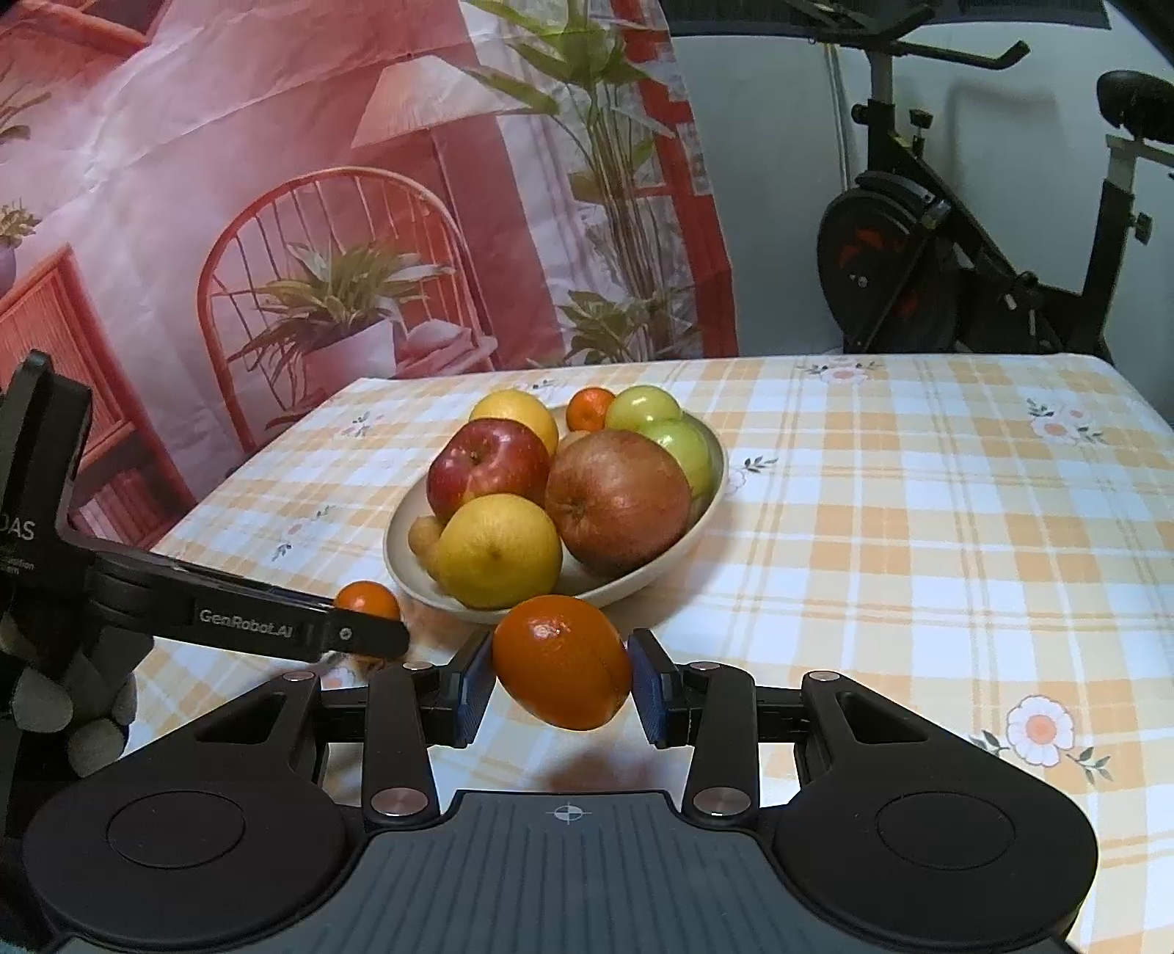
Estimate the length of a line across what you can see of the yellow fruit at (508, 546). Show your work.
Actual size ~ 5.9 cm
Opposite edges: (432, 574), (555, 530)
Apparent size = sqrt((555 - 432)**2 + (574 - 530)**2) = 131 px
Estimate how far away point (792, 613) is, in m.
0.214
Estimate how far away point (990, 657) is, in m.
0.159
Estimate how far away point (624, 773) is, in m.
0.178
